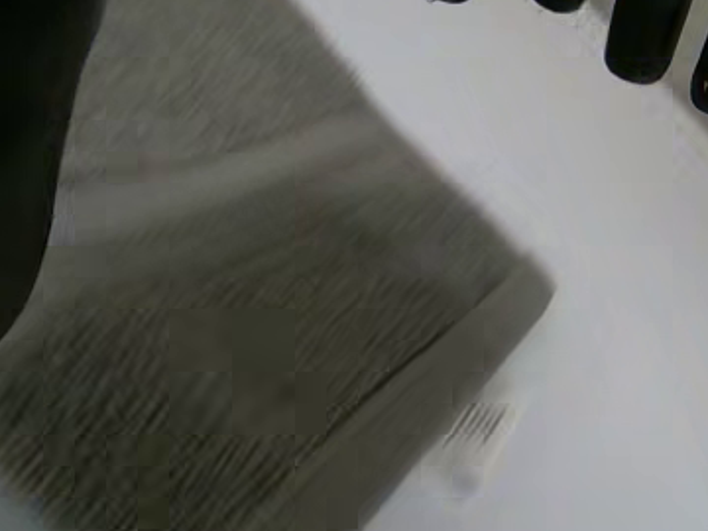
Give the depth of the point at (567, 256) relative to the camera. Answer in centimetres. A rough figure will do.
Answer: 38 cm.
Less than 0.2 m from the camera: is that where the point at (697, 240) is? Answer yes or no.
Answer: No.
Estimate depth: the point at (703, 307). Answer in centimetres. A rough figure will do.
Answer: 42 cm.
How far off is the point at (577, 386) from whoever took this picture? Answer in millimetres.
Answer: 324 mm.
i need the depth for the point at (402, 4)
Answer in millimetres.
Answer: 440 mm.
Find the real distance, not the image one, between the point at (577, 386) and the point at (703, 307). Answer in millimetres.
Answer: 142 mm.
